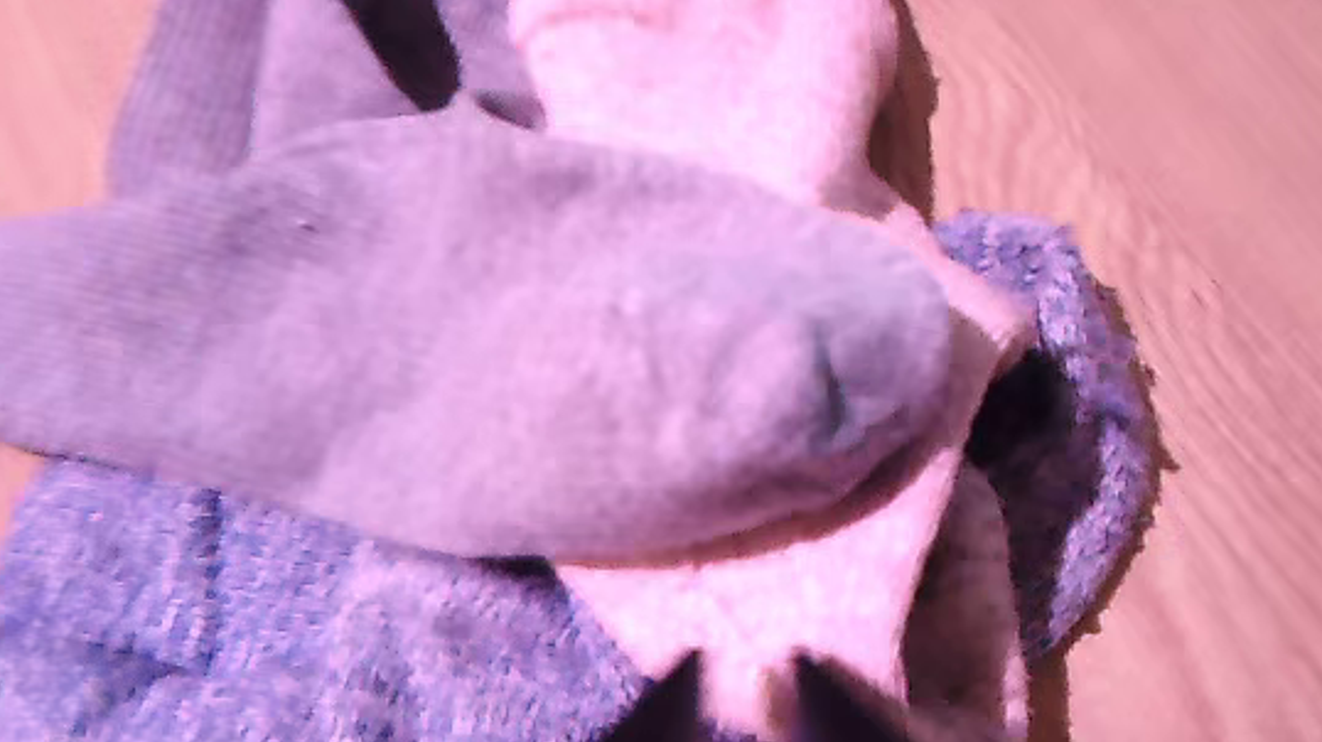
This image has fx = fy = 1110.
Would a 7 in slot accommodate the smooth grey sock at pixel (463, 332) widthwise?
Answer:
Yes.
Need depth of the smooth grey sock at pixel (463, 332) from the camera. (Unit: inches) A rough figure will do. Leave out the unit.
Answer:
7
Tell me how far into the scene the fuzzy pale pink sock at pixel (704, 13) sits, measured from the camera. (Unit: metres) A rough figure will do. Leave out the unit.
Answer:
0.21
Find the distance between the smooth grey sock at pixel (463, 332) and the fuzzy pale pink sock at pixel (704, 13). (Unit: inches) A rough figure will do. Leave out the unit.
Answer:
3
